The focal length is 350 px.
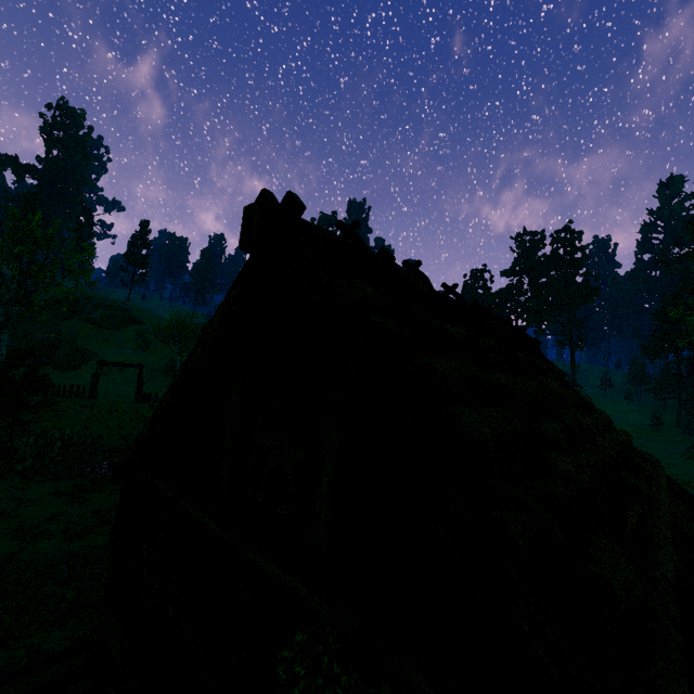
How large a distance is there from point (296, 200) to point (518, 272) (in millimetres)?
76030

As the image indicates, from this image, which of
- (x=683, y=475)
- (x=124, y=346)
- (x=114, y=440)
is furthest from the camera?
(x=124, y=346)

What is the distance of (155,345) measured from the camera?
61094 mm

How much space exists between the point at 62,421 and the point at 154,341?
3799 cm

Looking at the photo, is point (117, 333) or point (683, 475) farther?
point (117, 333)

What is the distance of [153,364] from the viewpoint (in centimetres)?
5466

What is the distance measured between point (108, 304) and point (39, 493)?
181ft

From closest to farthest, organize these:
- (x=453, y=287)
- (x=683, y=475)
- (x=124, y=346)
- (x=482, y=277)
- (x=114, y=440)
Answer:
(x=453, y=287) → (x=114, y=440) → (x=683, y=475) → (x=124, y=346) → (x=482, y=277)

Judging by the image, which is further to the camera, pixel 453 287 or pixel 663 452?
pixel 663 452

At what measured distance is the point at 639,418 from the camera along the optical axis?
65.4m

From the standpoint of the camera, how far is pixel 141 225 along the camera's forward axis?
66562mm

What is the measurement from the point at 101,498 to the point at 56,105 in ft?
306

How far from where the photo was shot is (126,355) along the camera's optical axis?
2175 inches

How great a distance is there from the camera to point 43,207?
237 ft

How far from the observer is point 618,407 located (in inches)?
2876

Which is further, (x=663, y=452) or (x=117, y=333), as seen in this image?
(x=117, y=333)

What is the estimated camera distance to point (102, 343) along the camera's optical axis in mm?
56094

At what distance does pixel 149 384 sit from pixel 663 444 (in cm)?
7329

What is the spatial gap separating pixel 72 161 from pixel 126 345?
48.6m

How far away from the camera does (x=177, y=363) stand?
50.4 metres

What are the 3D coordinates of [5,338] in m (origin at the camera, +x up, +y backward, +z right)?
(0.68, -28.95, -28.46)

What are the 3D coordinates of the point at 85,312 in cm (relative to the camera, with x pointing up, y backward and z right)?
(568, -5766, -4351)

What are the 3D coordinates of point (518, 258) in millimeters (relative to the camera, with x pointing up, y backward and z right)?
(17701, -69500, 34424)
